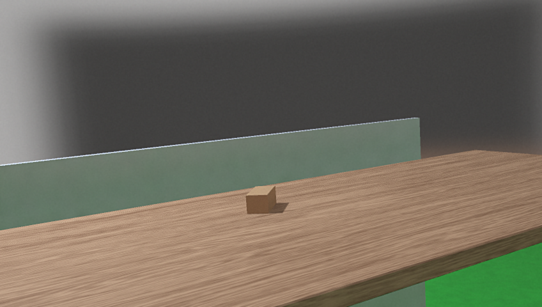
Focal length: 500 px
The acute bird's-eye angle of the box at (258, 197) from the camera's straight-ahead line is 11°.
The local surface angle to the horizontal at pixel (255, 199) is 90°.
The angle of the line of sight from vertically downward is 83°.
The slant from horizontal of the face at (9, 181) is 90°.
